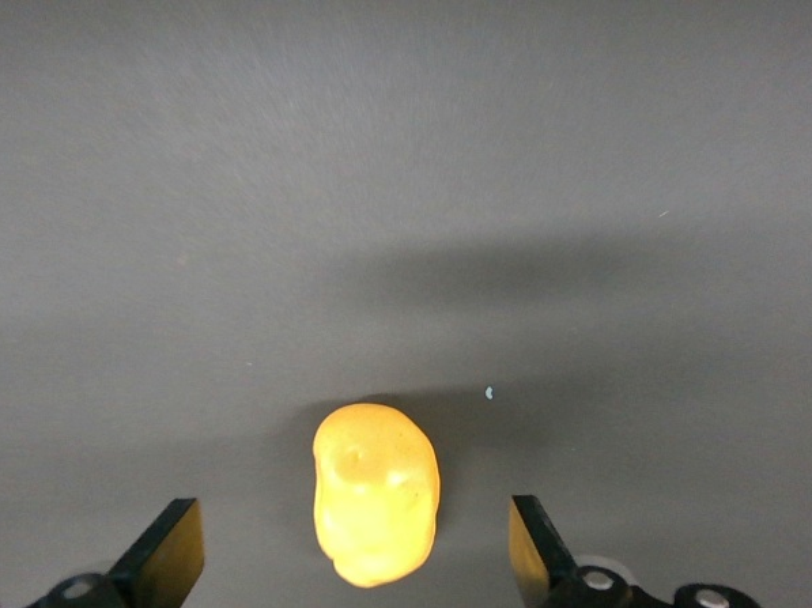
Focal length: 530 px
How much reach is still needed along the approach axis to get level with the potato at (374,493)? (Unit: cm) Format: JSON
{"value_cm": 7.1}
